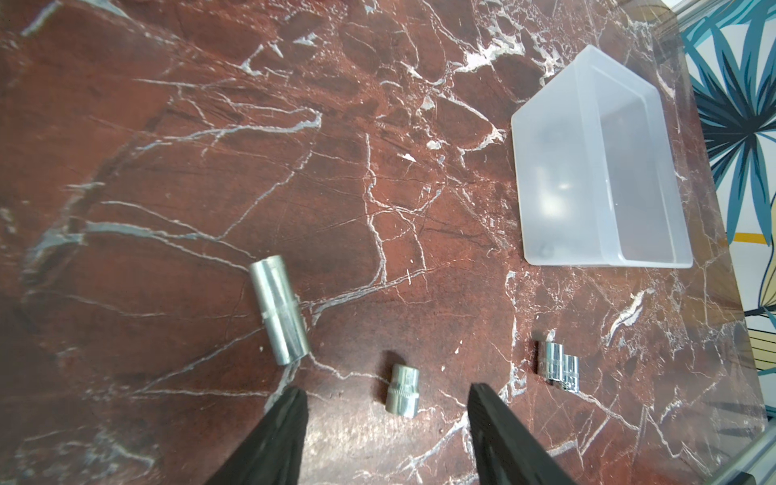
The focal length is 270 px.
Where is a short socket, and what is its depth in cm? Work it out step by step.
Position in the image: (403, 391)
Opposite edges: (387, 388), (419, 393)
Size in the image = sqrt((419 - 387)**2 + (393 - 388)**2) = 32 px
Physical size ~ 1.8 cm
Depth = focal length * physical size / size in the image = 270 * 1.8 / 32 = 15.2 cm
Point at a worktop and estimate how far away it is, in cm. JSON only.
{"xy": [189, 146], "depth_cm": 13.6}
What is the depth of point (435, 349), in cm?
18.0
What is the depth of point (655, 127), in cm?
23.2
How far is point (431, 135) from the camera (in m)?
0.207
